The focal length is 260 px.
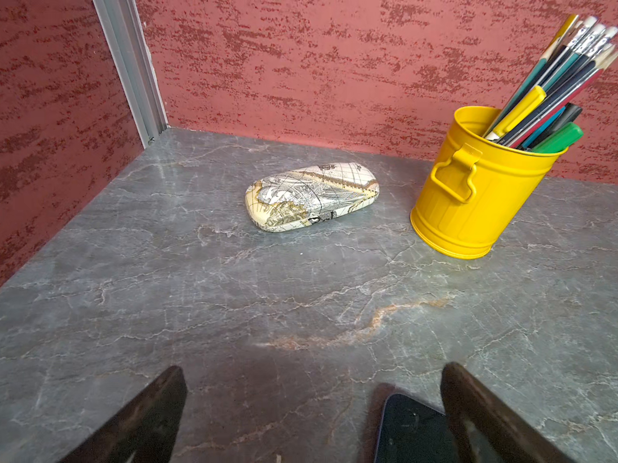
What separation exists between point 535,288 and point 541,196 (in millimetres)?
190

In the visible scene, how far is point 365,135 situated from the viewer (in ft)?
1.393

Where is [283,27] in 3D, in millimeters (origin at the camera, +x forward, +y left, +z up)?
(339, 33, 250)

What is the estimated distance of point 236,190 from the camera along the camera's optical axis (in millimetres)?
319

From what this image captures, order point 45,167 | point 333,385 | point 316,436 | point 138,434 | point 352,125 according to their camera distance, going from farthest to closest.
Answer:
point 352,125 > point 45,167 > point 333,385 > point 316,436 > point 138,434

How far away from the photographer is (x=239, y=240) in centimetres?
26.5

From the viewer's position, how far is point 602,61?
186 millimetres

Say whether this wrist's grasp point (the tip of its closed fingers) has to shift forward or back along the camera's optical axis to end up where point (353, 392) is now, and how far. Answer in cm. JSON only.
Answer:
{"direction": "forward", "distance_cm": 8.2}

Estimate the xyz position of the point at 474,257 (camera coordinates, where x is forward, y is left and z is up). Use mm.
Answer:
(271, -174, -25)

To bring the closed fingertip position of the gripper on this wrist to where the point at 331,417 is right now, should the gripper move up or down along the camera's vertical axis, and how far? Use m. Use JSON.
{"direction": "down", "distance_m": 0.062}

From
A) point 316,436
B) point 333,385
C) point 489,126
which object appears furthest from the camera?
point 489,126

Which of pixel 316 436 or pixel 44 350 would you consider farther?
pixel 44 350

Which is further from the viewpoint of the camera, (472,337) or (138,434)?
(472,337)

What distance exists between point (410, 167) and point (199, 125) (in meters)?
0.350

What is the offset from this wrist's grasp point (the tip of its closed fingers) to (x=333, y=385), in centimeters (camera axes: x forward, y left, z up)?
(8.5, -1.5, -5.0)

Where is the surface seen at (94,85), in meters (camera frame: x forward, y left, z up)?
(0.330, 0.270, 0.172)

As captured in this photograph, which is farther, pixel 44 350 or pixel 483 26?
pixel 483 26

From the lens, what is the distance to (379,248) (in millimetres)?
274

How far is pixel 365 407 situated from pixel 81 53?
450 millimetres

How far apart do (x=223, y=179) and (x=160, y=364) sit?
0.692 ft

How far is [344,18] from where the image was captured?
0.325 metres

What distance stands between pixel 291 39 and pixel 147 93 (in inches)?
8.82

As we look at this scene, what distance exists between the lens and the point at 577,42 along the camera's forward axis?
195 millimetres

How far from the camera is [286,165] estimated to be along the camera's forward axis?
0.365 meters

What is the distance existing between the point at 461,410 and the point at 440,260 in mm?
208

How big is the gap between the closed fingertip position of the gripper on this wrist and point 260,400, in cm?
9.9

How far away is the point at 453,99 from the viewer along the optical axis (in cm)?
37.3
